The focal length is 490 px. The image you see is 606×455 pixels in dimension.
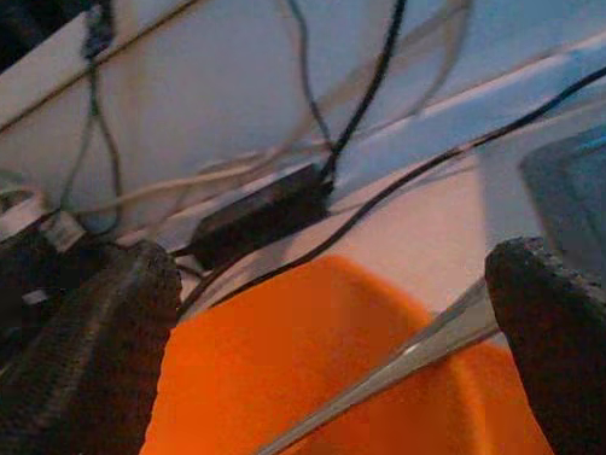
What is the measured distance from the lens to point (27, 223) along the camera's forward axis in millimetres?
461

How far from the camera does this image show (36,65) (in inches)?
16.80

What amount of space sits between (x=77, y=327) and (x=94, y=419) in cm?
1.3

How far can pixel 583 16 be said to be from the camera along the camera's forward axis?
0.338 meters

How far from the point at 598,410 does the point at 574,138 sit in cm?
30.1

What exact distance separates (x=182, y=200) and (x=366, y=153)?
0.189 metres

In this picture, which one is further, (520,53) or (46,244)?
(46,244)

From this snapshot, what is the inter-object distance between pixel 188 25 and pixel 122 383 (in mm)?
364

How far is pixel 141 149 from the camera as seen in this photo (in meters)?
0.461

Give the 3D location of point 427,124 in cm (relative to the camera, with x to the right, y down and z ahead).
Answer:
(10.0, -8.2, 39.3)

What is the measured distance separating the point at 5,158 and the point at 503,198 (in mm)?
496

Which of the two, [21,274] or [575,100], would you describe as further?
[21,274]

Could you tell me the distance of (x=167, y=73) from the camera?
408 mm

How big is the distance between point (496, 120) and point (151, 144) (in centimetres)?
30.2

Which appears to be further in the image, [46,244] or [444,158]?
[46,244]

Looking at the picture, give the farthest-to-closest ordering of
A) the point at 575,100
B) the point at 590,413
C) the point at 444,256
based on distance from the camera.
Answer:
the point at 575,100, the point at 444,256, the point at 590,413

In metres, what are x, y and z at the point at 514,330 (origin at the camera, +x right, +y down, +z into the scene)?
(0.040, 0.019, 0.092)

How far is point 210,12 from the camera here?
0.371m

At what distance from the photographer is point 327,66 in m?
0.375

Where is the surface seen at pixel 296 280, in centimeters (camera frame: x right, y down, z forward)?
(-0.3, 2.4, 22.3)

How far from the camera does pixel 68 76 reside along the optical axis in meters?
0.429

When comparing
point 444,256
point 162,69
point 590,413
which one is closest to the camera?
point 590,413

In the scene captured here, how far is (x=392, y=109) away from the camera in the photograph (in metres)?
0.400
